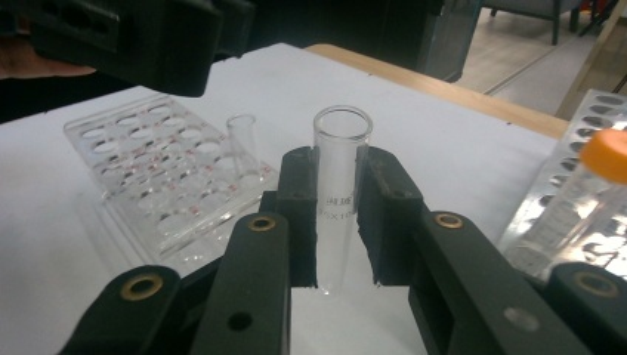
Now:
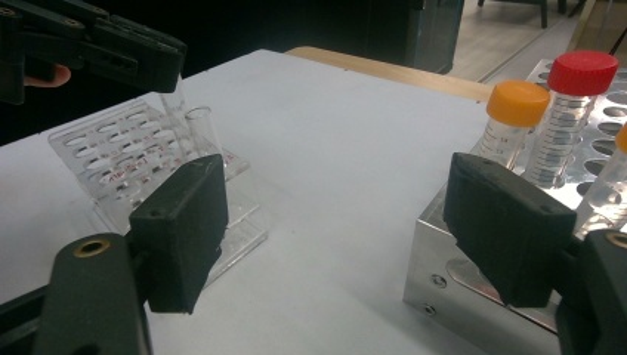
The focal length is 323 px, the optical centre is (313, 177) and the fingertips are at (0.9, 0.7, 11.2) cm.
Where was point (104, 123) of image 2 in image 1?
[124, 115]
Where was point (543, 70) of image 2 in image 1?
[594, 102]
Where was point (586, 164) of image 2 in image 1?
out of view
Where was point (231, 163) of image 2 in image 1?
[267, 177]
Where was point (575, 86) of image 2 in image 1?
out of view
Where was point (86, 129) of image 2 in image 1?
[105, 120]
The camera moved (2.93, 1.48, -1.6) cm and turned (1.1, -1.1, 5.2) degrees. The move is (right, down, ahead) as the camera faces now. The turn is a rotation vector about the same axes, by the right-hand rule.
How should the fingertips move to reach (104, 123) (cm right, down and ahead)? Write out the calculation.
In image 1: (124, 115)
Lens distortion: small
Corrected for the turn = (124, 115) rotated by (-1.1, 1.1, -5.2) degrees = (128, 139)
Shift in x = 128 - 104 = 24 px
Pixels from centre = 128 - 313 = -185 px
Depth = (focal length * move right - pixels from centre * move ahead) / shift = (323 * 2.93 - (-185) * (-1.6)) / 24 = (946.39 - 296) / 24 = 650.39 / 24 = 27.1 cm
Right of the camera ~ -17.7 cm
Down from the camera ~ -4.6 cm
From the fingertips = (right, down, depth) - fingertips = (-17.7, -4.6, 27.1) - (0.9, 0.7, 11.2) = (-18.6, -5.3, 15.9) cm
Would the fingertips close on that exact spot? no
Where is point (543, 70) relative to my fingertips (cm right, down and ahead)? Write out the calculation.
In image 1: (594, 102)
Lens distortion: small
Corrected for the turn = (594, 102) rotated by (-1.1, 1.1, -5.2) degrees = (596, 82)
Shift in x = 596 - 543 = 53 px
Pixels from centre = 596 - 313 = 283 px
Depth = (focal length * move right - pixels from centre * move ahead) / shift = (323 * 2.93 - 283 * (-1.6)) / 53 = (946.39 - (-452.8)) / 53 = 1399.19 / 53 = 26.4 cm
Right of the camera ~ 19.1 cm
Down from the camera ~ -8.9 cm
From the fingertips = (right, down, depth) - fingertips = (19.1, -8.9, 26.4) - (0.9, 0.7, 11.2) = (18.2, -9.6, 15.2) cm
Would the fingertips close on that exact spot? no
